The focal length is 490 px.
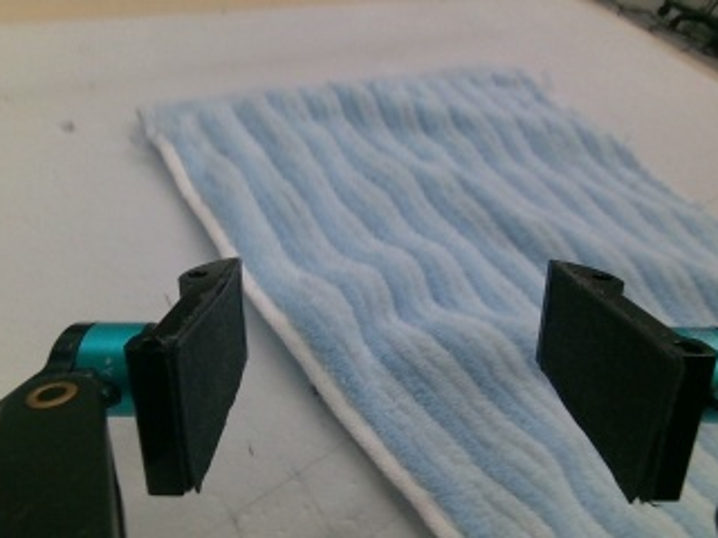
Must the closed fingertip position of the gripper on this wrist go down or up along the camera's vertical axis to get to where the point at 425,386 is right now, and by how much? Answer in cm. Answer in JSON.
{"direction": "down", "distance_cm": 3.1}

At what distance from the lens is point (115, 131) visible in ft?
0.685

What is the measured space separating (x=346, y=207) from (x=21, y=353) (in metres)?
0.129

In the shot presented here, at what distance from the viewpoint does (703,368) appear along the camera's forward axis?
0.220 ft

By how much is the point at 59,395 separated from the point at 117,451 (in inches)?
2.46

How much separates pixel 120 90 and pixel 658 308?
0.267 metres

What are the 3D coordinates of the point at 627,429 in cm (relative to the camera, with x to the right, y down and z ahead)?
(4.2, 2.5, 7.7)

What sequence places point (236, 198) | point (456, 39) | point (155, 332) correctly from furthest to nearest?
point (456, 39) > point (236, 198) > point (155, 332)

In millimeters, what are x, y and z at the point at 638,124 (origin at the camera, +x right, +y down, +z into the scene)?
(194, -101, 343)

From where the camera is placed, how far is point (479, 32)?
386mm

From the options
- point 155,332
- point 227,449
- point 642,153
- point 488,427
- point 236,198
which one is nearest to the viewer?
point 155,332

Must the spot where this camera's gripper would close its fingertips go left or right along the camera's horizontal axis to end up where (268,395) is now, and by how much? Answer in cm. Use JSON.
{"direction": "left", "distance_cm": 3.4}

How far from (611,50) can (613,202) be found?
0.247 metres

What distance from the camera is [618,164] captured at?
0.975 ft

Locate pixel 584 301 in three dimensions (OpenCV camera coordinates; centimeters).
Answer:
(4.1, 0.6, 9.1)

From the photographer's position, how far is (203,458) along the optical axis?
0.076 metres

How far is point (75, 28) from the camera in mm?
255

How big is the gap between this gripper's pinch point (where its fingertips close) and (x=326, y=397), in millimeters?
52

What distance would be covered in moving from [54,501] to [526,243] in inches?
8.28

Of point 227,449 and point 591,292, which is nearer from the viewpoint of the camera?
point 591,292

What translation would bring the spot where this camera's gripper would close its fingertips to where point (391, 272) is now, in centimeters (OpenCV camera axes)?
(0.6, -0.6, 7.9)

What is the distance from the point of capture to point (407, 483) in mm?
139

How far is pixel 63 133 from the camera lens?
0.200 m

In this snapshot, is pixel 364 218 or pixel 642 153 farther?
pixel 642 153

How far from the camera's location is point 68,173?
186mm

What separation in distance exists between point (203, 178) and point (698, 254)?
247 millimetres

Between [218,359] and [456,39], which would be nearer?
[218,359]
